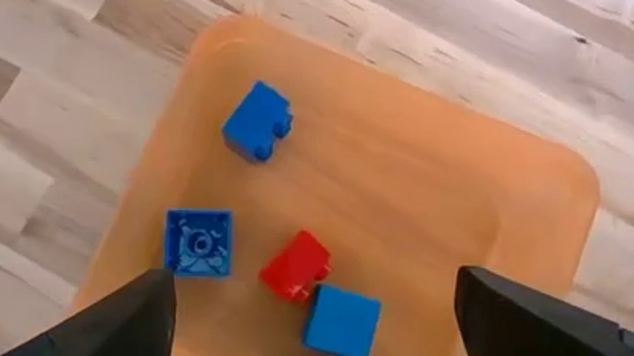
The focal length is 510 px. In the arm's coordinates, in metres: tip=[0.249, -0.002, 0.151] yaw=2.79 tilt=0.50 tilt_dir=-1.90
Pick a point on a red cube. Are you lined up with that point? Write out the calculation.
Red cube: pixel (295, 265)
Going straight down, the gripper lands at: (298, 279)
Error right in the image ≈ -0.001 m
Error up in the image ≈ 0.006 m
Image right, in the arm's axes = (cos(yaw), sin(yaw)) = (cos(2.79), sin(2.79)) = (-0.939, 0.344)
Image up, in the arm's axes = (-sin(yaw), cos(yaw)) = (-0.344, -0.939)
Move = error right × image right + error up × image up = -0.001 × (-0.939, 0.344) + 0.006 × (-0.344, -0.939) = (-0.001, -0.006) m
Goal = tip + move = (0.249, -0.002) + (-0.001, -0.006) = (0.248, -0.008) m
Length of the move = √((-0.001)² + (-0.006)²) = 0.006 m
Lined up (within 0.02 m)? 0.006 < 0.02, so yes
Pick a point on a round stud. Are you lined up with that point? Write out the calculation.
Round stud: pixel (196, 245)
Going straight down, the gripper lands at: (298, 279)
Error right in the image ≈ -0.047 m
Error up in the image ≈ 0.016 m
Image right, in the arm's axes = (cos(yaw), sin(yaw)) = (cos(2.79), sin(2.79)) = (-0.939, 0.344)
Image up, in the arm's axes = (-sin(yaw), cos(yaw)) = (-0.344, -0.939)
Move = error right × image right + error up × image up = -0.047 × (-0.939, 0.344) + 0.016 × (-0.344, -0.939) = (0.039, -0.031) m
Goal = tip + move = (0.249, -0.002) + (0.039, -0.031) = (0.288, -0.033) m
Length of the move = √(0.039² + (-0.031)²) = 0.050 m
Lined up (within 0.02 m)? 0.050 ≥ 0.02, so no
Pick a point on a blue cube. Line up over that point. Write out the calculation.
Blue cube: pixel (259, 123)
Going straight down, the gripper lands at: (298, 279)
Error right in the image ≈ -0.018 m
Error up in the image ≈ 0.076 m
Image right, in the arm's axes = (cos(yaw), sin(yaw)) = (cos(2.79), sin(2.79)) = (-0.939, 0.344)
Image up, in the arm's axes = (-sin(yaw), cos(yaw)) = (-0.344, -0.939)
Move = error right × image right + error up × image up = -0.018 × (-0.939, 0.344) + 0.076 × (-0.344, -0.939) = (-0.009, -0.078) m
Goal = tip + move = (0.249, -0.002) + (-0.009, -0.078) = (0.240, -0.080) m
Length of the move = √((-0.009)² + (-0.078)²) = 0.079 m
Already lined up (within 0.02 m)? 0.079 ≥ 0.02, so no
